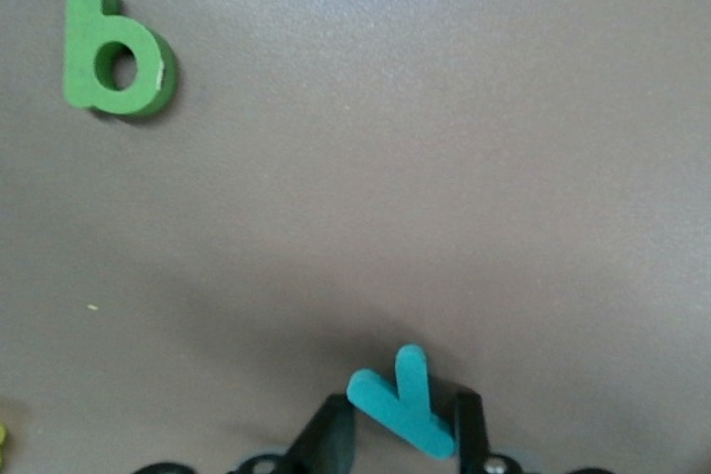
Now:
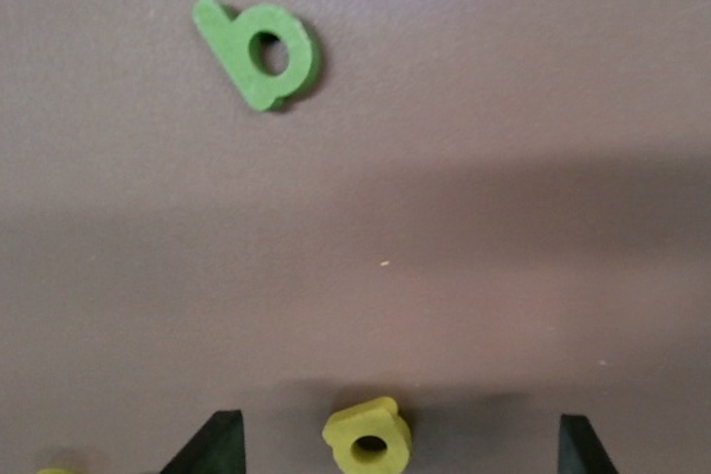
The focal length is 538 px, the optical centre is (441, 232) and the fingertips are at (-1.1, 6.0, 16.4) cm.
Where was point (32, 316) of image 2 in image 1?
out of view
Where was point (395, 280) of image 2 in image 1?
[92, 327]
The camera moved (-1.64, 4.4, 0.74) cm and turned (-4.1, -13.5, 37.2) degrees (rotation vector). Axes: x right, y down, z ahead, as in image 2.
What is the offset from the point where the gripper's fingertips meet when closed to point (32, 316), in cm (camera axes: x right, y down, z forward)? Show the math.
Same point in image 1: out of view, so can't triangulate
Estimated depth ≈ 17.4 cm
Right of the camera ≈ -13.4 cm
Down from the camera ≈ 2.8 cm
From the fingertips = (right, down, depth) - fingertips = (-13.4, 2.8, 17.4) - (-1.1, 6.0, 16.4) = (-12.3, -3.2, 1.0) cm
Between the fingers? no
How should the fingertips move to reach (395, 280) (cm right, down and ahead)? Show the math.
Same point in image 1: (92, 327)
Lens distortion: small
Without the rotation = (92, 327) rotated by (4.1, 13.5, -37.2) degrees = (346, 416)
Shift in y = 416 - 280 = 136 px
Pixels from centre = 416 - 232 = 184 px
Depth = (focal length * move down - pixels from centre * move ahead) / shift = (538 * 4.4 - 184 * 0.74) / 136 = (2367.2 - 136.16) / 136 = 2231.04 / 136 = 16.4 cm
Right of the camera = (x - centre x) * depth / focal length = (395 - 441) * 16.4 / 538 = -1.4 cm
Down from the camera = (y - centre y) * depth / focal length = (280 - 232) * 16.4 / 538 = 1.5 cm
From the fingertips = (right, down, depth) - fingertips = (-1.4, 1.5, 16.4) - (-1.1, 6.0, 16.4) = (-0.3, -4.5, 0.0) cm
Between the fingers? no
